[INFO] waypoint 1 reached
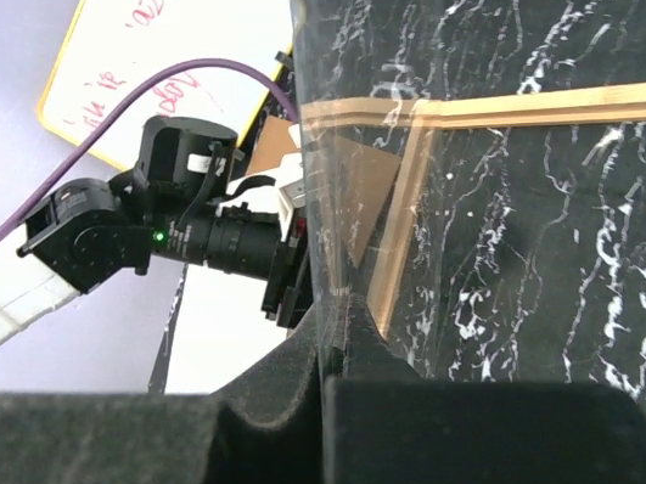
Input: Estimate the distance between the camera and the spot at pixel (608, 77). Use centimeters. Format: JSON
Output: {"result_cm": 38.9}
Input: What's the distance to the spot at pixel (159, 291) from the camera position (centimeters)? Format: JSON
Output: {"result_cm": 94.8}
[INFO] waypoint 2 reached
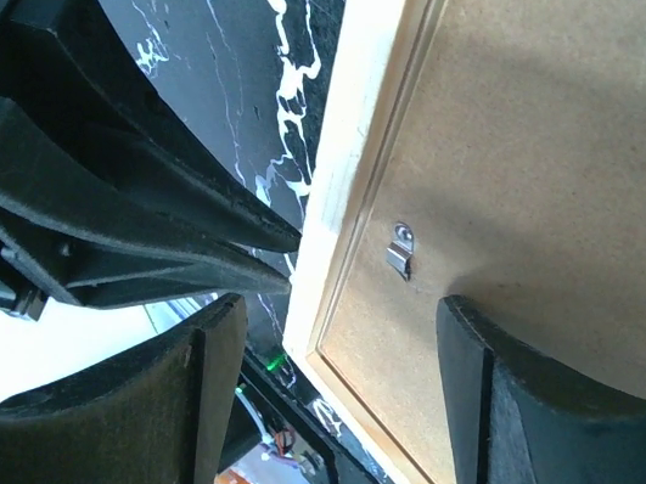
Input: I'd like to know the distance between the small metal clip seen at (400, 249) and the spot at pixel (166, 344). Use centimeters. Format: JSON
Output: {"result_cm": 7.5}
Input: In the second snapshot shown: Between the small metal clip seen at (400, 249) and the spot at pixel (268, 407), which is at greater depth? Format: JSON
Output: {"result": "spot at pixel (268, 407)"}
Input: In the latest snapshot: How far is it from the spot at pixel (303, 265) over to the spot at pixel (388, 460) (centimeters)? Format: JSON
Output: {"result_cm": 9.9}
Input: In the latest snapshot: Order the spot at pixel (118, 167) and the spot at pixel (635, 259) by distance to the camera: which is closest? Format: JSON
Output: {"result": "spot at pixel (635, 259)"}
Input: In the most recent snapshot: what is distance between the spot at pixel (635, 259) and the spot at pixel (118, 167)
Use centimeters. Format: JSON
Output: {"result_cm": 16.4}
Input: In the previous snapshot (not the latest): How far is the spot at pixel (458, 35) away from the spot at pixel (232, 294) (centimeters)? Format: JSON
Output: {"result_cm": 44.5}
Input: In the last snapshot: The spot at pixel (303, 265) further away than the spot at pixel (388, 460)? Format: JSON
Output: {"result": false}
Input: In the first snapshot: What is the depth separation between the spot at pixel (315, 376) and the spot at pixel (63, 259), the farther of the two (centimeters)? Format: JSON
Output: {"result_cm": 31.5}
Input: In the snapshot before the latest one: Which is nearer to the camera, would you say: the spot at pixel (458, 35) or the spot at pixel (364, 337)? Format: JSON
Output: {"result": "spot at pixel (364, 337)"}
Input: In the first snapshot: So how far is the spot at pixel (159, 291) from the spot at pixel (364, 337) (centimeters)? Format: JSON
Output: {"result_cm": 89.4}
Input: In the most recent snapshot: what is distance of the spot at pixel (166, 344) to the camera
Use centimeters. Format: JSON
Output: {"result_cm": 10.3}
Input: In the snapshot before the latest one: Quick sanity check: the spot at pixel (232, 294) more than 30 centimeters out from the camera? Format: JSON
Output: {"result": true}
